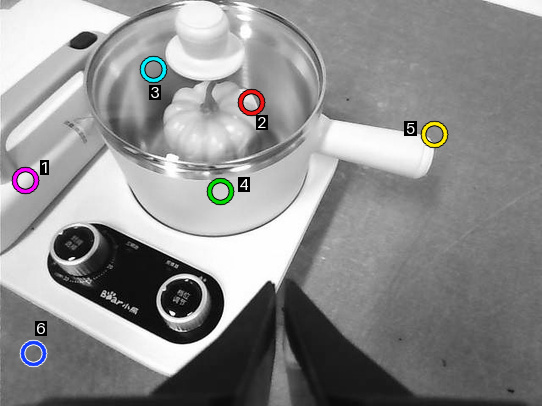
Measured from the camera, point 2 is 30 cm away.
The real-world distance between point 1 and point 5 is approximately 40 cm.
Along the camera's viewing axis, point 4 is 24 cm out.
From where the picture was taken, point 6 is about 30 cm away.
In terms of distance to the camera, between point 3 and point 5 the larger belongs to point 5.
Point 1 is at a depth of 27 cm.
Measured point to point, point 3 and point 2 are 8 cm apart.
